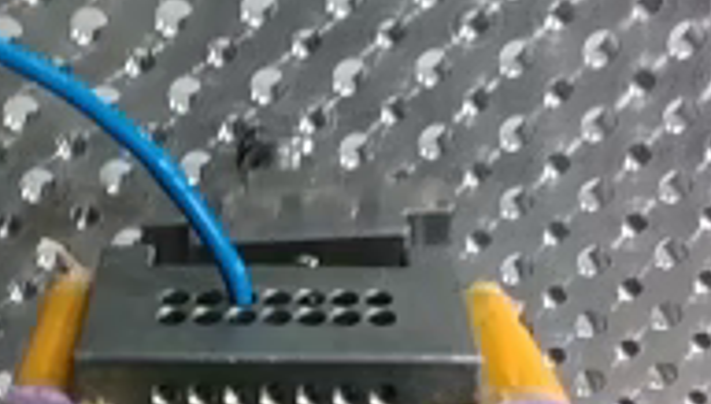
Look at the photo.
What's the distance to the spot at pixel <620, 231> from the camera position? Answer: around 29.3 cm
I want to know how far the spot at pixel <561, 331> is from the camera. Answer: around 30.6 cm
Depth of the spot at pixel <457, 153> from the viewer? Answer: around 27.6 cm
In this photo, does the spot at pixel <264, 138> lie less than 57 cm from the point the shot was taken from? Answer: yes
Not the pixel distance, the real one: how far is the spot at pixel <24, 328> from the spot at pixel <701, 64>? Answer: around 18.2 cm
